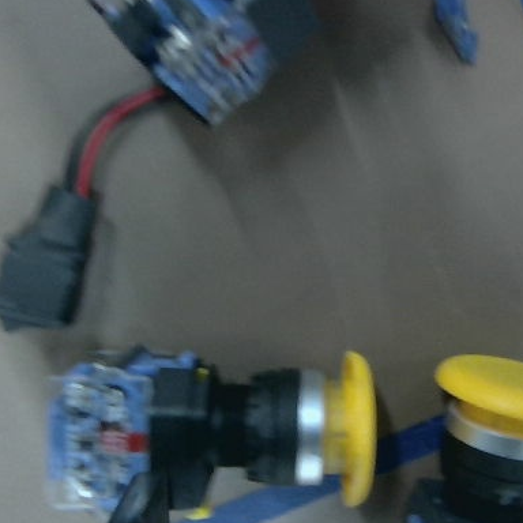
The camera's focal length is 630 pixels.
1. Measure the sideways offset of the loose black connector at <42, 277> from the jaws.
left: 78 millimetres
